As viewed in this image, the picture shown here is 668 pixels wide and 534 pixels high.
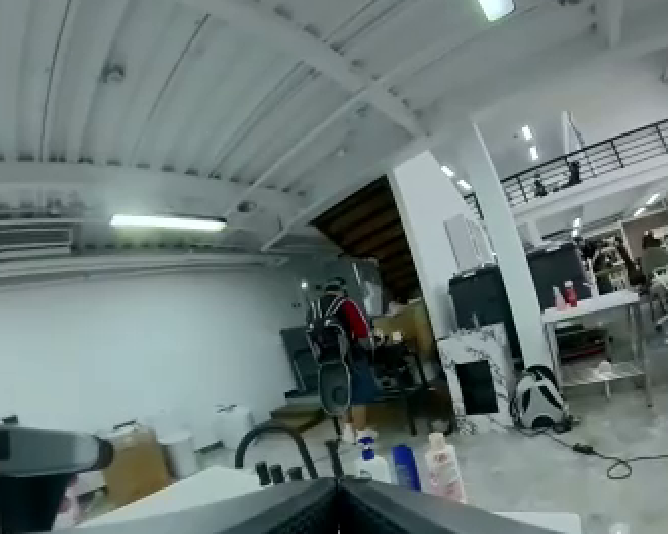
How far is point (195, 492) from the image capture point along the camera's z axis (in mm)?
1018

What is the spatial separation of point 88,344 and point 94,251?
115.5 centimetres

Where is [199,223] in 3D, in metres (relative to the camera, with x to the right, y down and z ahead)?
(-1.338, -0.459, 2.950)

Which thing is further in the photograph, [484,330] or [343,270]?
[343,270]

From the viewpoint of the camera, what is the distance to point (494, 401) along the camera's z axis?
1978 mm

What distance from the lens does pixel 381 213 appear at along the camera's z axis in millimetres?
4194

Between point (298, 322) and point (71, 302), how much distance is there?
3321 millimetres

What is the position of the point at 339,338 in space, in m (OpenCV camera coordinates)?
(0.040, 0.588, 2.448)

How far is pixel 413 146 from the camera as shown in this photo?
296.9 centimetres

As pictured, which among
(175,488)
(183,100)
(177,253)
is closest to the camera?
(175,488)

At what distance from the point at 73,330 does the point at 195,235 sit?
75.65 inches

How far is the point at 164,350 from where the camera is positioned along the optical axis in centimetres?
347.4

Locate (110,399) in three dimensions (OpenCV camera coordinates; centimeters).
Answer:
(-257.6, 141.1, 281.5)

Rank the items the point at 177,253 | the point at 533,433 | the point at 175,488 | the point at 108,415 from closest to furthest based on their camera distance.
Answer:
the point at 175,488 → the point at 533,433 → the point at 108,415 → the point at 177,253

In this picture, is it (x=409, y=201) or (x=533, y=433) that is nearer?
(x=533, y=433)

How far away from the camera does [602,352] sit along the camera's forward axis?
207.6cm

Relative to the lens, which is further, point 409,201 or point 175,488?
point 409,201

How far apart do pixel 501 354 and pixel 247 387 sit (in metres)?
3.394

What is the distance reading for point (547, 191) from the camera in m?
7.665

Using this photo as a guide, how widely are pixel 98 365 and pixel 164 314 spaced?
1035 mm

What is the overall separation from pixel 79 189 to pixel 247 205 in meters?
1.494

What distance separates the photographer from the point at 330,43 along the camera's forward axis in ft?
6.284

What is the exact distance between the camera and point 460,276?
9.583ft
